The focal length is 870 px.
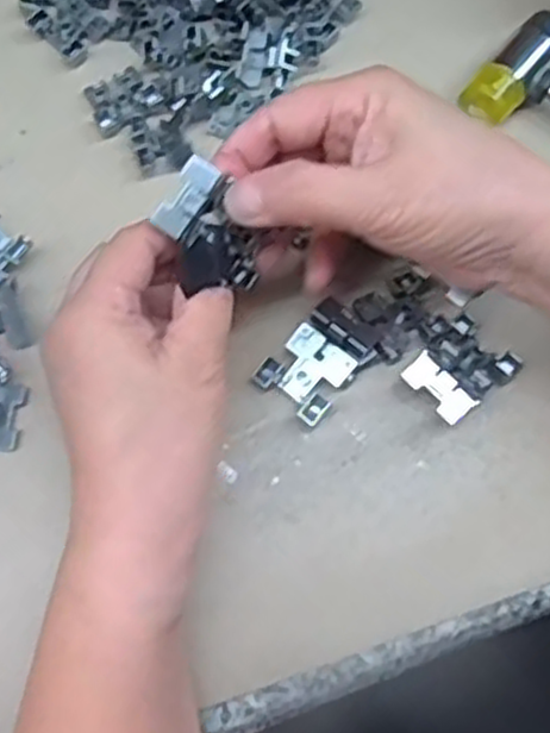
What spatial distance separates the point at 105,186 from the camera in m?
0.388

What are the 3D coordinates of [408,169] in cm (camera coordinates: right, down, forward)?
(4.4, -6.5, 29.2)

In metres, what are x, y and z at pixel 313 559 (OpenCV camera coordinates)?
(0.014, 0.074, 0.337)

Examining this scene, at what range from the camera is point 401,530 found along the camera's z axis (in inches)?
13.56

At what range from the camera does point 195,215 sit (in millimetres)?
298

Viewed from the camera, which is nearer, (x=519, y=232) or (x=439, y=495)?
(x=519, y=232)

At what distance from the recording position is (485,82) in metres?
0.405

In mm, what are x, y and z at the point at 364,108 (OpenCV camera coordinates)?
(31, -89, 303)

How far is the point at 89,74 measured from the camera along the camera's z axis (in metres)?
0.408

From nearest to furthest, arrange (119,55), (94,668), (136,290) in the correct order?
(94,668) → (136,290) → (119,55)

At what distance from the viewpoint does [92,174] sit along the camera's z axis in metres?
0.390

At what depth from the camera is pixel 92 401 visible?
10.82 inches

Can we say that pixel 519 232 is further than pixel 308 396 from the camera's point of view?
No

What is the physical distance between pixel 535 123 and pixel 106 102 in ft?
0.658

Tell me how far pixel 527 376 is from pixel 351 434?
0.076 metres

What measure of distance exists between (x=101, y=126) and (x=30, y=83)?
0.045 m

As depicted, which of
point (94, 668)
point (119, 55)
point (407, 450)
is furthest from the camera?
point (119, 55)

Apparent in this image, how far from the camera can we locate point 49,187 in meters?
0.388

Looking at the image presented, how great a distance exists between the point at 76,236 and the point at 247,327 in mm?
88

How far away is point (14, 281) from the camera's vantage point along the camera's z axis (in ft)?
1.182

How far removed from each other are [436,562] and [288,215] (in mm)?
145

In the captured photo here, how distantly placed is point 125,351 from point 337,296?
0.410 ft

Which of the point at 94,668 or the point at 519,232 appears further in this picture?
the point at 519,232
